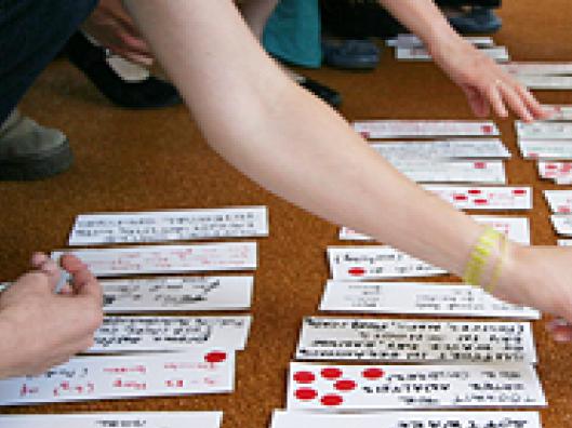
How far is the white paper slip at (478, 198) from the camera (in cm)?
121.8
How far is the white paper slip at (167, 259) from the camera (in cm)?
107.0
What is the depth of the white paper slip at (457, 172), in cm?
129.8
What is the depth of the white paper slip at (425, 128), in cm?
147.6
